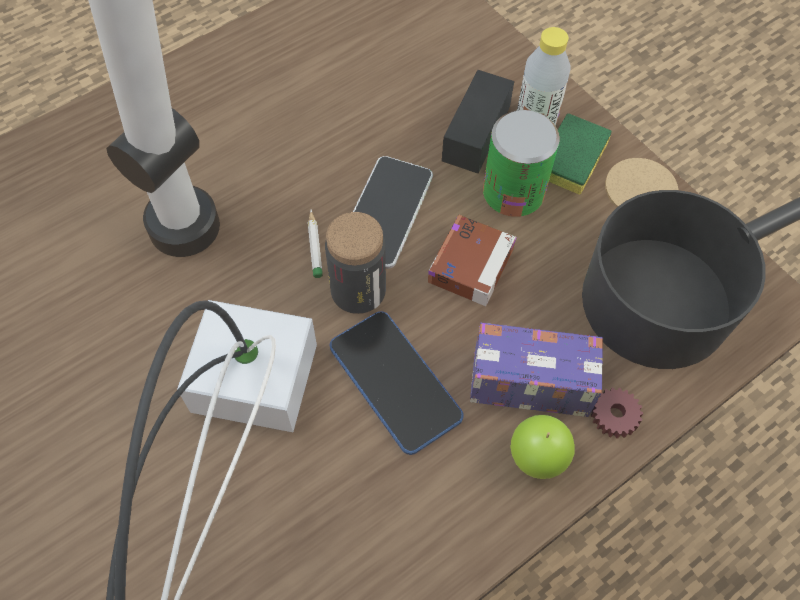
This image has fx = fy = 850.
In terms of distance to the camera, between the pencil @ (x=314, y=246) and the box @ (x=537, y=369) the larger belongs to the pencil.
The pot @ (x=676, y=276) appears at a camera distance of 96.5 cm.
The bottle @ (x=546, y=75) is at a depth of 96.6 cm.
The vector from the bottle @ (x=546, y=75) to the pencil @ (x=314, y=246) has a length of 32.7 cm.
From the look of it, pixel (x=648, y=282) is 96.1 cm from the camera.
From the lens, pixel (x=384, y=423) is about 87.5 cm away.
